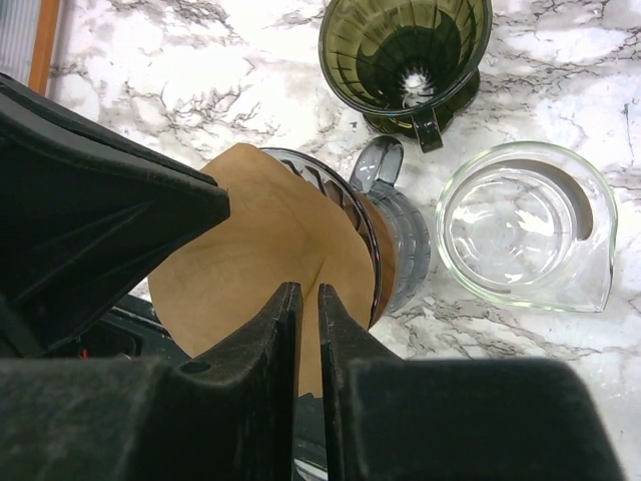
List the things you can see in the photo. A brown paper coffee filter, a clear dripper, a green ribbed dripper, a clear glass container with a spout and black gripper fingers on a marbled surface.
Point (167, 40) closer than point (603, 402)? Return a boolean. False
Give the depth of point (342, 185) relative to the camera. About 168 mm
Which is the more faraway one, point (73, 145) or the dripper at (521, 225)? The dripper at (521, 225)
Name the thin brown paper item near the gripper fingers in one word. Filter
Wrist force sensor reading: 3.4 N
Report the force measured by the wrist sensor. 3.4 N
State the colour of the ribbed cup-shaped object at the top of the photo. It is dark olive green.
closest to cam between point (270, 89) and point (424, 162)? Point (424, 162)
